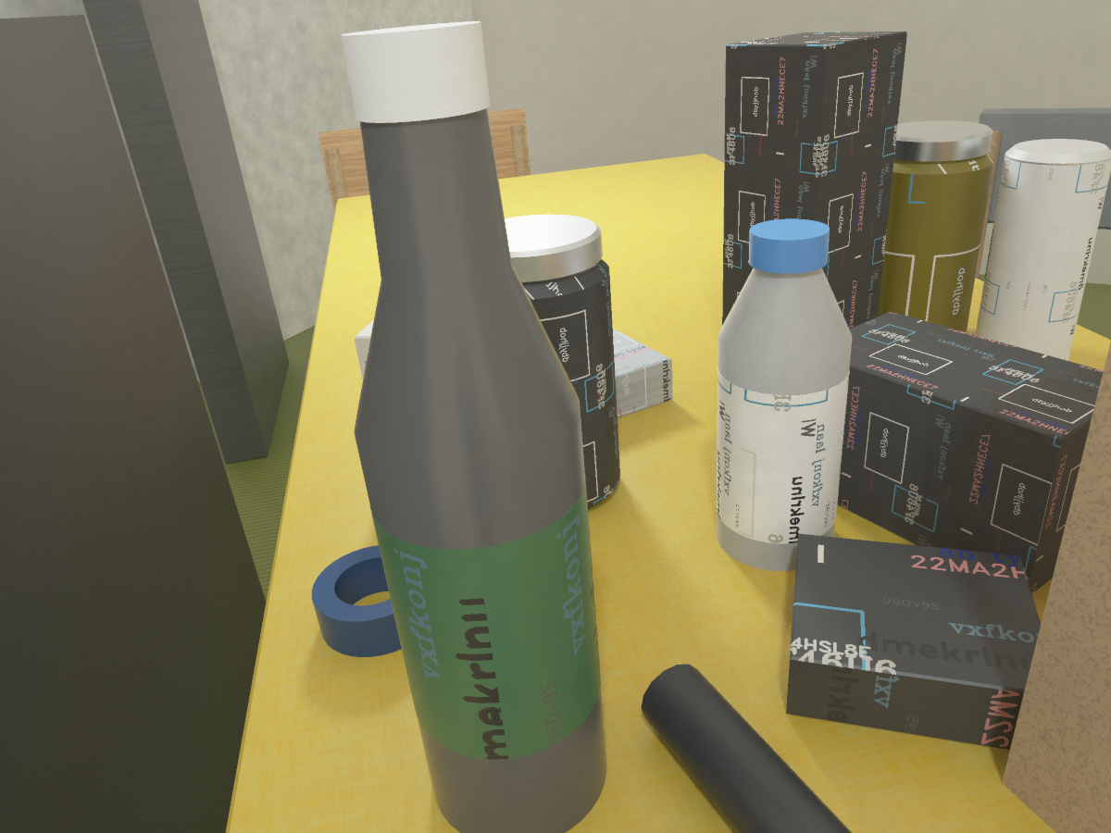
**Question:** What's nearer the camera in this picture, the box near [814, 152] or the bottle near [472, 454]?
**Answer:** bottle

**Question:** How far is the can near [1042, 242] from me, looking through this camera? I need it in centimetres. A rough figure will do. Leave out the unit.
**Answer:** 46

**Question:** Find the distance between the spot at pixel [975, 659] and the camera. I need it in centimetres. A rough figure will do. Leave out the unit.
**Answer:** 27

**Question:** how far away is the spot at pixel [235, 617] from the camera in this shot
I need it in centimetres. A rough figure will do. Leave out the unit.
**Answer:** 122

